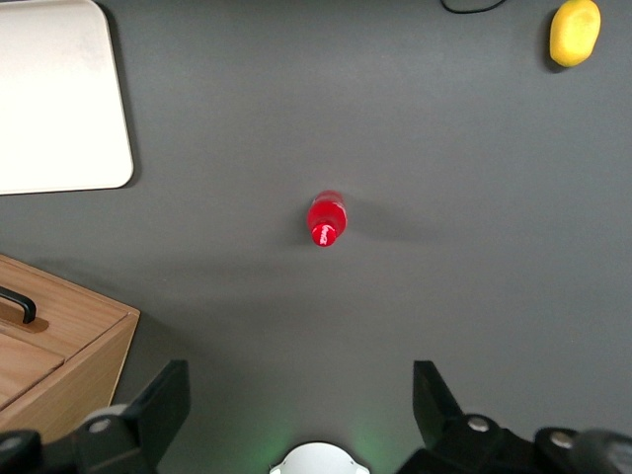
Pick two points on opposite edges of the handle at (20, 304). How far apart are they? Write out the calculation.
Real size ≈ 5.8 cm
Endpoints: (7, 288), (33, 319)
Size in pixels = √((33 - 7)² + (319 - 288)²) = 40 px
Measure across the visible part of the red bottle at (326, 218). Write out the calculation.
Real size ≈ 4.9 cm
Endpoints: (307, 218), (346, 218)
Size in pixels = 346 - 307 = 39 px
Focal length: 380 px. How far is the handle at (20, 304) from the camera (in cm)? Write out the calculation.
Depth = focal length · real size / size in pixels = 380 · 5.8 / 40 = 55.1 cm
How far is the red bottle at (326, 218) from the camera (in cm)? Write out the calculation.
Depth = focal length · real size / size in pixels = 380 · 4.9 / 39 = 47.7 cm
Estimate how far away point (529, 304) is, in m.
0.638
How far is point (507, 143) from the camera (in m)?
0.575
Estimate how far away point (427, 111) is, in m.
0.567
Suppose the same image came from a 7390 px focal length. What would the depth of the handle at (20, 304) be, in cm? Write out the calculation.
Depth = focal length · real size / size in pixels = 7390 · 5.8 / 40 = 1071.5 cm
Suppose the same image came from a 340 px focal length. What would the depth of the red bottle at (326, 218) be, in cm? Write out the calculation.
Depth = focal length · real size / size in pixels = 340 · 4.9 / 39 = 42.7 cm
